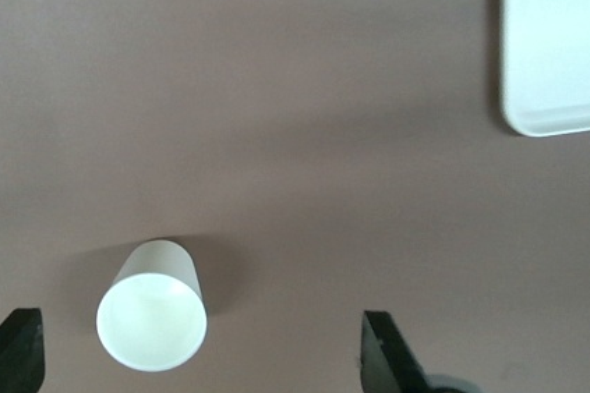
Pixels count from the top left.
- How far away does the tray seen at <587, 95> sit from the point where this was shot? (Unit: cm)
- 44.9 centimeters
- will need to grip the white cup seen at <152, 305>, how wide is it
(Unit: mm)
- 76 millimeters
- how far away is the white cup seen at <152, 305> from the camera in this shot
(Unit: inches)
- 15.3 inches
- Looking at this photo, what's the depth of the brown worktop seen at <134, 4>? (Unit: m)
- 0.411 meters
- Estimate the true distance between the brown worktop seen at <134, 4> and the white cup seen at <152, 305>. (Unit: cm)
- 22.4 centimeters
